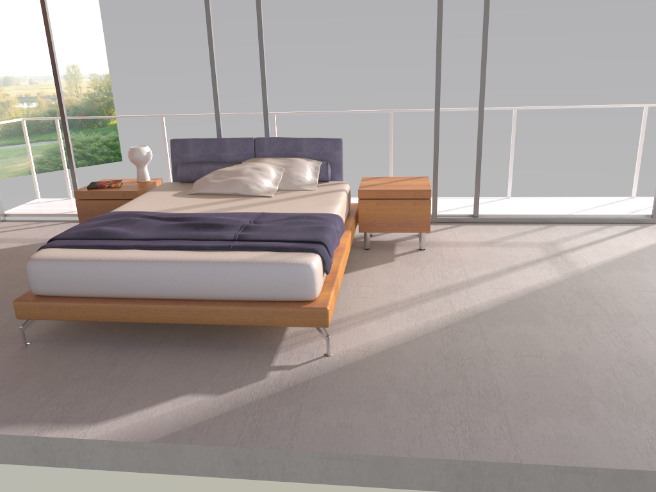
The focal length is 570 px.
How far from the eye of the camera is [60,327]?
3828 mm

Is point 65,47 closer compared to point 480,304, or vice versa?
point 480,304

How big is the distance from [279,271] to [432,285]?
1505 mm

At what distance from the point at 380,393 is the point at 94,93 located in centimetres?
2358

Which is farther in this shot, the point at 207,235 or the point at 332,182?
the point at 332,182

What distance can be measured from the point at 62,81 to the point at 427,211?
70.9ft

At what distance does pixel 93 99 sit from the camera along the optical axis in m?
23.3

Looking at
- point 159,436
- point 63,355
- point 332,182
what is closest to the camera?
point 159,436

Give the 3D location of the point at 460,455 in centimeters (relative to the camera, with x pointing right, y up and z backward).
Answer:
(58, -91, -248)

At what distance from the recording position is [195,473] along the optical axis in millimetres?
2656

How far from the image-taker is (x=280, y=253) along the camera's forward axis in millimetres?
3386

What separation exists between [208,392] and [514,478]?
156cm

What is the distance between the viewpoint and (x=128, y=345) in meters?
3.55

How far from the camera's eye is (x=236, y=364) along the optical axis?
3.28 m

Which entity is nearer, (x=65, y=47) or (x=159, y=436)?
(x=159, y=436)

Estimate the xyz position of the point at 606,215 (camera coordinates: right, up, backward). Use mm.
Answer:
(2795, 306, -5704)

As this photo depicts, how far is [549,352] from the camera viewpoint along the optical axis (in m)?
3.30

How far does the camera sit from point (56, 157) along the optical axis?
2272 cm

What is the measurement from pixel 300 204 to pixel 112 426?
88.9 inches

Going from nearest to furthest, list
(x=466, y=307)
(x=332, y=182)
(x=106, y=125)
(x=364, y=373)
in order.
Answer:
(x=364, y=373)
(x=466, y=307)
(x=332, y=182)
(x=106, y=125)

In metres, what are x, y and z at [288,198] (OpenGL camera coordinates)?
(-0.32, 0.39, -4.68)

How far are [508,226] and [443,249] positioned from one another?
1007 millimetres

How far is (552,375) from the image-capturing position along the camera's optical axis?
306 cm
